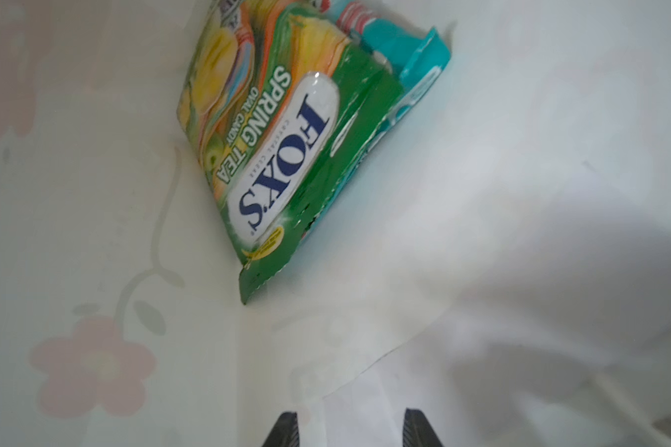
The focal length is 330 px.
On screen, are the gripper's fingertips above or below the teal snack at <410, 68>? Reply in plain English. In the photo, the gripper's fingertips are below the teal snack at <410, 68>.
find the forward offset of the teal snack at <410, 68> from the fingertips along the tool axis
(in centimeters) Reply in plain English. In the gripper's forward direction, the gap from the tips to the teal snack at <410, 68> measures 10.2 centimeters.
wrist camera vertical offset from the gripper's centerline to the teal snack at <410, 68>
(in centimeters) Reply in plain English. In the gripper frame, the vertical correction needed to align with the teal snack at <410, 68> is 8.4 centimeters up.
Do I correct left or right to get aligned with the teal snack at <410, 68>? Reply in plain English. Measured against the claw, the teal snack at <410, 68> lies right.
